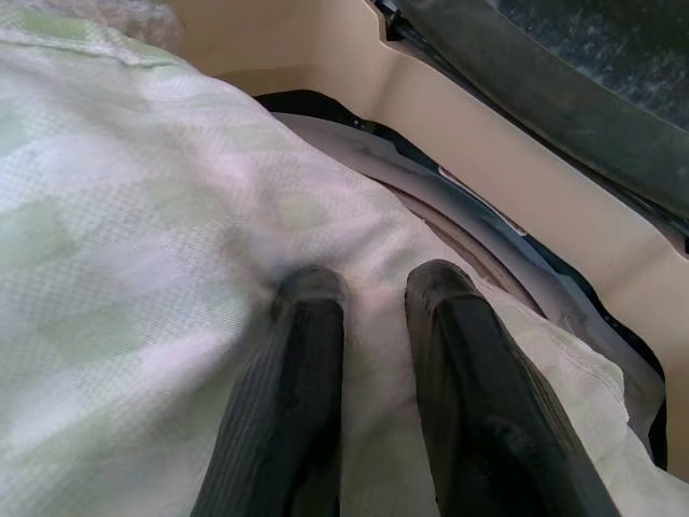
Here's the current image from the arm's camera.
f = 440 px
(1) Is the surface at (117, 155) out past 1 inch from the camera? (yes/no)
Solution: Yes.
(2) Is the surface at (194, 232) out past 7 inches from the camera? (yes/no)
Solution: No.
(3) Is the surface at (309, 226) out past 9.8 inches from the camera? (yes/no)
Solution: No.
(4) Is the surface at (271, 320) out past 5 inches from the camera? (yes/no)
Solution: No.
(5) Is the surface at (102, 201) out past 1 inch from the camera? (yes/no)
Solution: Yes.
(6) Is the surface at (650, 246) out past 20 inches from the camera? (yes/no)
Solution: No.
